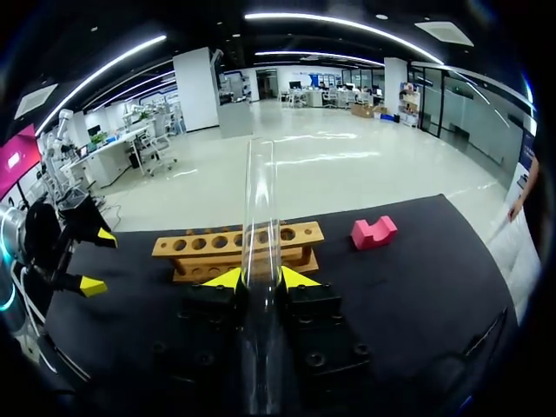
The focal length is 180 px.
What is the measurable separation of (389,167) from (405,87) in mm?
4155

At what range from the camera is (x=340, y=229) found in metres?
0.342

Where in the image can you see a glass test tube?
(259,208)

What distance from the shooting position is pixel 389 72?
382.5cm

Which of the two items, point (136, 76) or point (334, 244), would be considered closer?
point (334, 244)

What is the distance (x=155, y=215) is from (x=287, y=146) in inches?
88.53

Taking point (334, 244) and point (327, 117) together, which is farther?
point (327, 117)

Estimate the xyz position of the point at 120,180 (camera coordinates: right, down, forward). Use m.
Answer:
(-2.769, -0.417, 2.639)

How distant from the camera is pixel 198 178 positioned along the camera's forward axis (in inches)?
91.19

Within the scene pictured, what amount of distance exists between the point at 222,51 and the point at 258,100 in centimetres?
219.5

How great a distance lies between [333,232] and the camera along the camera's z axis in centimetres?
33.9

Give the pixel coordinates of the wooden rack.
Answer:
[239,247]

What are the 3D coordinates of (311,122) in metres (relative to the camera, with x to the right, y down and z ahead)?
(1.068, -1.932, 4.037)

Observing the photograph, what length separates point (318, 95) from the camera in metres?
5.247

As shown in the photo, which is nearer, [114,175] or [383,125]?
[114,175]

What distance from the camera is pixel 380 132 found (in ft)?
11.551

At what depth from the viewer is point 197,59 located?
3.342m

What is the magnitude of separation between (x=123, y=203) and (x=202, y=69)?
12.209ft

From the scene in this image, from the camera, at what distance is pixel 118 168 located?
109.11 inches
